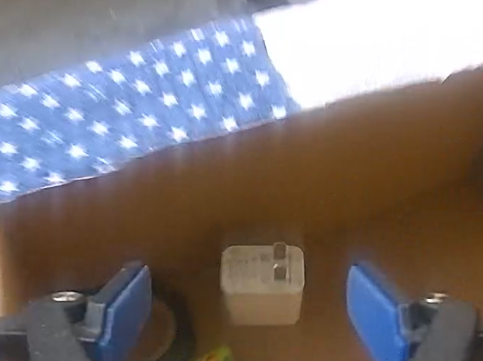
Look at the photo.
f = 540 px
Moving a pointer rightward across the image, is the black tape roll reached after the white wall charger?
no

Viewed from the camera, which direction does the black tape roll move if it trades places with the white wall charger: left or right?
right

